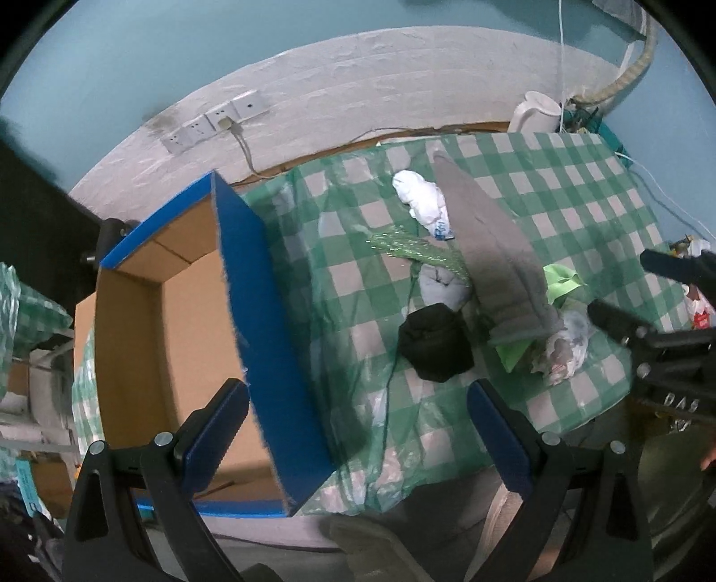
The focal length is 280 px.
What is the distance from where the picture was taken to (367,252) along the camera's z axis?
29.3 cm

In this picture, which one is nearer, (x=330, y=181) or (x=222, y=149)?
(x=330, y=181)

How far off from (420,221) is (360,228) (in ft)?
0.22

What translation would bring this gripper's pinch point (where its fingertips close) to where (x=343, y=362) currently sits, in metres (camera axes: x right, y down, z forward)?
(-0.012, 0.022, 0.123)

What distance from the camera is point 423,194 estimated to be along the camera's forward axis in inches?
10.51

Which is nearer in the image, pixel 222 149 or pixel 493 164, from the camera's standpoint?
pixel 493 164

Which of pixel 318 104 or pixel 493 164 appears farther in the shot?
pixel 318 104

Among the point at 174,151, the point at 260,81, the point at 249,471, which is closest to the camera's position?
the point at 249,471

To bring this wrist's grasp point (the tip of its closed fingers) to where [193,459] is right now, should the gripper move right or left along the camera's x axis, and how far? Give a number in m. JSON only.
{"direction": "left", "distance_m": 0.047}

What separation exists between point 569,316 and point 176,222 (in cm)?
43.5

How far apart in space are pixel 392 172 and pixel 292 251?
15.9 cm

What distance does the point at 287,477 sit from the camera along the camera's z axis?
0.478 feet

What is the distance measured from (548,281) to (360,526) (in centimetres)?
41.4

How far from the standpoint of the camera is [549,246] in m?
0.28

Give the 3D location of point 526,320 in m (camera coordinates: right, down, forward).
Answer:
(0.134, 0.014, 0.186)

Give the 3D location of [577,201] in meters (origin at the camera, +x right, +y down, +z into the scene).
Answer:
(0.325, -0.147, 0.284)

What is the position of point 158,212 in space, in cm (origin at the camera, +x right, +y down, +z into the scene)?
(-21.7, -9.8, 23.2)

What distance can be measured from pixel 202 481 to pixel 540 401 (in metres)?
0.28

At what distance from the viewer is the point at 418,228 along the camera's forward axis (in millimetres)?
301

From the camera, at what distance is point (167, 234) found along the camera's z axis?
26.7 cm

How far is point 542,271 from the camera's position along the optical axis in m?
0.21

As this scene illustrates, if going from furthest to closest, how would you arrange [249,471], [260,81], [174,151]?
[174,151] > [260,81] > [249,471]

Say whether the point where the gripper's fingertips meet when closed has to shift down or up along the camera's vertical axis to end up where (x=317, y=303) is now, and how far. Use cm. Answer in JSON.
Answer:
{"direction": "up", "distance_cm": 3.4}

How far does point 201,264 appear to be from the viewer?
1.084 feet

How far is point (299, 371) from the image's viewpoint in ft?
0.84

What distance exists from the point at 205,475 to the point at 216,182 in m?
0.24

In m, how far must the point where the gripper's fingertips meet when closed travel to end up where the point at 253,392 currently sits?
0.07
